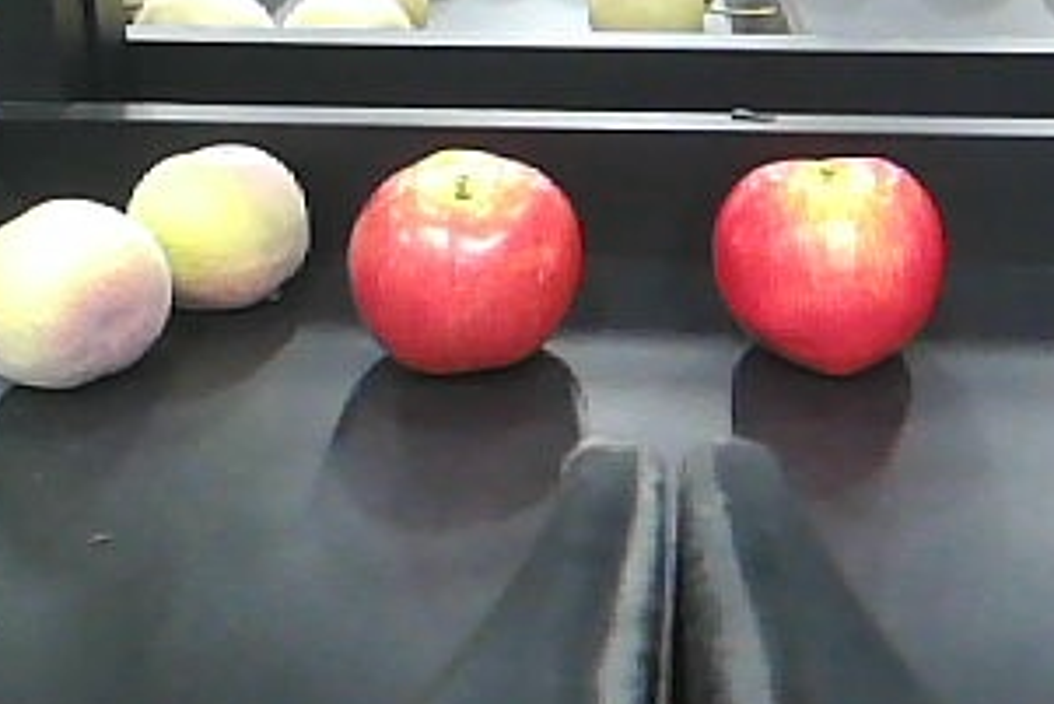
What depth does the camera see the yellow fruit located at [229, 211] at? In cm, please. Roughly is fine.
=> approximately 77 centimetres
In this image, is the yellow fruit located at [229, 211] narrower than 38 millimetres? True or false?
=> false
